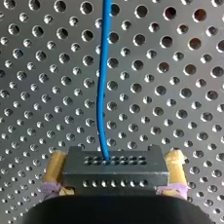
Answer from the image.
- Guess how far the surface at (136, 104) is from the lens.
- 9.8 inches
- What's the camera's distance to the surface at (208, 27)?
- 8.1 inches
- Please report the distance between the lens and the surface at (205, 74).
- 8.8 inches
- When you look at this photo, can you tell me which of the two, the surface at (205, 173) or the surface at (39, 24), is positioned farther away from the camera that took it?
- the surface at (205, 173)
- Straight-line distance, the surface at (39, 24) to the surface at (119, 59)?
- 2.6 inches
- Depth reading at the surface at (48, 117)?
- 10.9 inches
